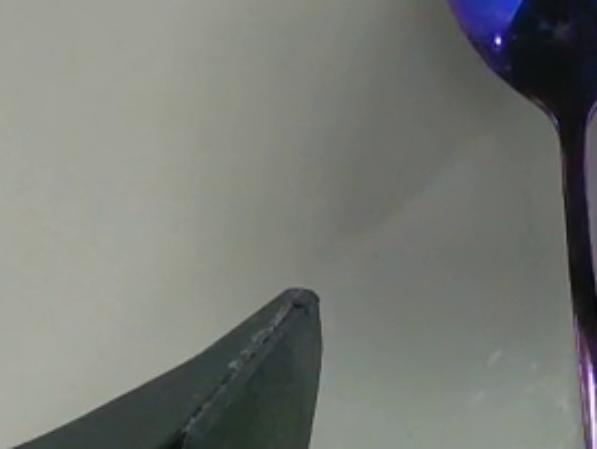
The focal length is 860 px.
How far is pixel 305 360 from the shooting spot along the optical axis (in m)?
0.137

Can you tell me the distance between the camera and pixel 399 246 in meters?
0.160

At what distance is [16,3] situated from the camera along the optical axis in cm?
16.3

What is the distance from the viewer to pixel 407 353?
166 mm

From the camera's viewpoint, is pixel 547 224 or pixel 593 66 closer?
pixel 593 66

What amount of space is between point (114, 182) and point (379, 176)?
0.050 m

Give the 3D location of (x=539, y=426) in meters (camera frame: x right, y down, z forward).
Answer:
(0.047, 0.040, 0.164)

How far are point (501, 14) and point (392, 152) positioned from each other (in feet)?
0.110

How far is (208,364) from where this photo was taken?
110mm

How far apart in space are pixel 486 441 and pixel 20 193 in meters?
0.102

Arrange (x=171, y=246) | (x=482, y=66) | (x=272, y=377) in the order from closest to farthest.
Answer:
(x=272, y=377) < (x=482, y=66) < (x=171, y=246)

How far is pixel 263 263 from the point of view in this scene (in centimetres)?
16.7

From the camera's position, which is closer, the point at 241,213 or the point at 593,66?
the point at 593,66

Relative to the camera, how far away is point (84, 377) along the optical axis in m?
0.181

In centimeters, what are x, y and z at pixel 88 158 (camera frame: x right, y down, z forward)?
(-3.8, -1.2, 16.8)

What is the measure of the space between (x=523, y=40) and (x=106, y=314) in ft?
0.317

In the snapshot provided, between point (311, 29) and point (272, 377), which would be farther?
point (311, 29)

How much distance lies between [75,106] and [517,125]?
8.1 centimetres

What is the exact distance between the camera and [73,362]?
7.10 inches

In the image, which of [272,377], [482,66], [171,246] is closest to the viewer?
[272,377]

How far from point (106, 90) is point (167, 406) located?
3.30 inches

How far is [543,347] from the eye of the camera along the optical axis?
0.523 feet

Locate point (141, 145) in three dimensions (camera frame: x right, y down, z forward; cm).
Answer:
(-2.9, -1.5, 16.6)
